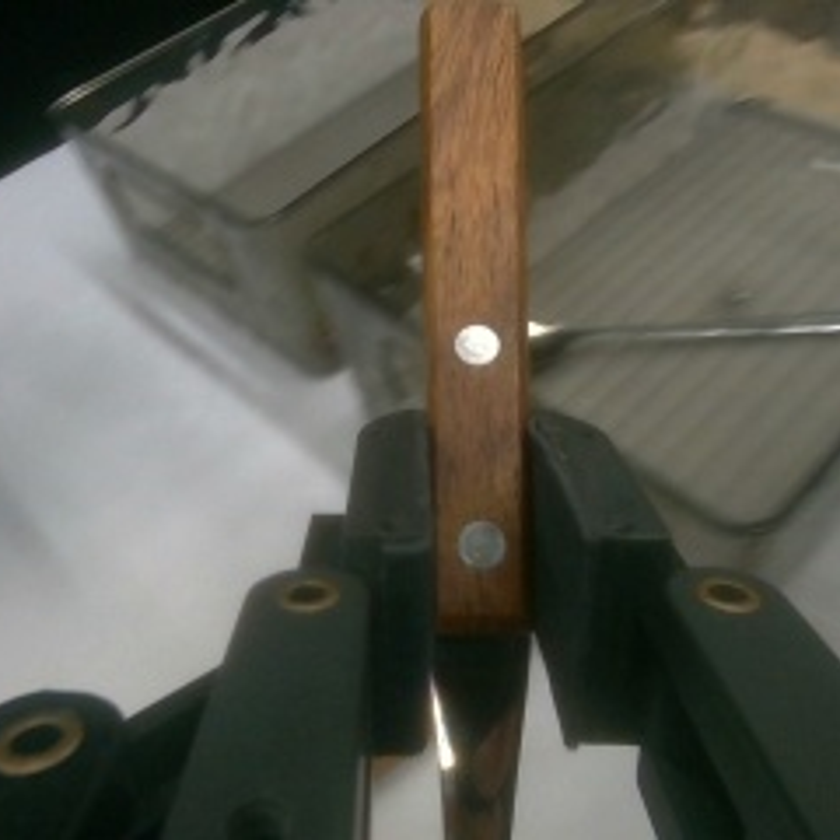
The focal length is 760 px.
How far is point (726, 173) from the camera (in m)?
0.338
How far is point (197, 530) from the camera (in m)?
0.265
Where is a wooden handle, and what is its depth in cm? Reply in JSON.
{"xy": [456, 47], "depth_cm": 9.6}
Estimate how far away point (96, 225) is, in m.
0.396
